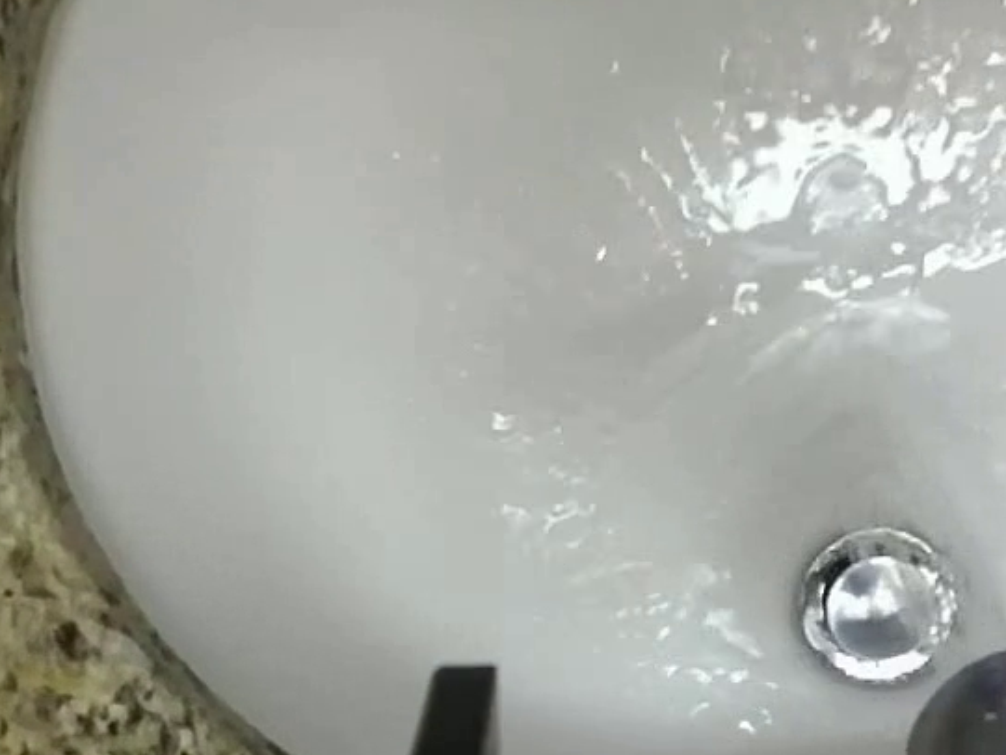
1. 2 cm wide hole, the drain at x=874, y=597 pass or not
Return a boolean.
False
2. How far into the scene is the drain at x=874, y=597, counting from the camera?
Around 32.1 cm.
